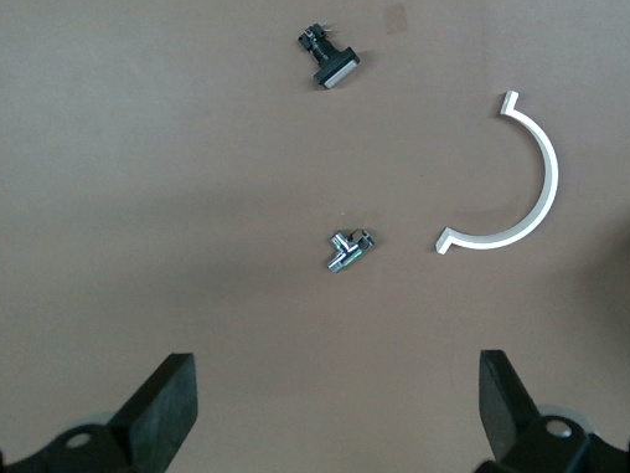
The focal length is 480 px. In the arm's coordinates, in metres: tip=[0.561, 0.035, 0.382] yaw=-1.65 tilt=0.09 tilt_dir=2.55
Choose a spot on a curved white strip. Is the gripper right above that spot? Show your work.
Curved white strip: at (450, 237)
Where the gripper would land: (377, 177)
Gap right in the picture ≈ 0.082 m
Gap up in the picture ≈ -0.067 m
Picture right, in the arm's axes = (cos(yaw), sin(yaw)) = (cos(-1.65), sin(-1.65)) = (-0.079, -0.997)
Picture up, in the arm's axes = (-sin(yaw), cos(yaw)) = (0.997, -0.079)
Move = gap right × picture right + gap up × picture up = 0.082 × (-0.079, -0.997) + (-0.067) × (0.997, -0.079) = (-0.073, -0.076) m
Target = tip + move = (0.561, 0.035) + (-0.073, -0.076) = (0.488, -0.041) m
Length of the move = √((-0.073)² + (-0.076)²) = 0.105 m
Lined up (within 0.02 m)? 0.105 ≥ 0.02, so no
